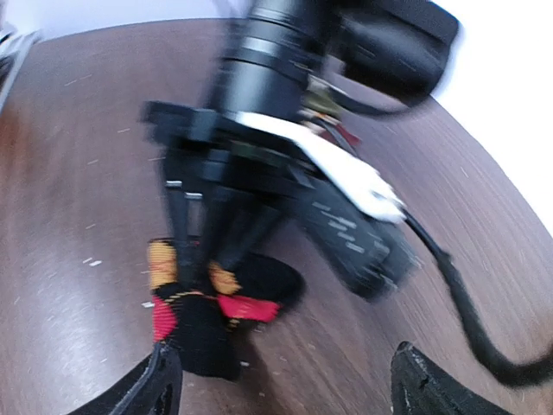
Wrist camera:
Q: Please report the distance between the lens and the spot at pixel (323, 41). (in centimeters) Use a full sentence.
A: Measured from the camera, the spot at pixel (323, 41) is 14.6 cm away.
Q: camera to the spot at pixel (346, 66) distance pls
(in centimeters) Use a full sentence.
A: The camera sees the spot at pixel (346, 66) at a depth of 14.9 cm.
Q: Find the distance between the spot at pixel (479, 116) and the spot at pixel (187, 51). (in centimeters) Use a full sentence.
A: The estimated distance from the spot at pixel (187, 51) to the spot at pixel (479, 116) is 52.9 cm.
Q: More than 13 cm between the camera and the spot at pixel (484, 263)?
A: Yep.
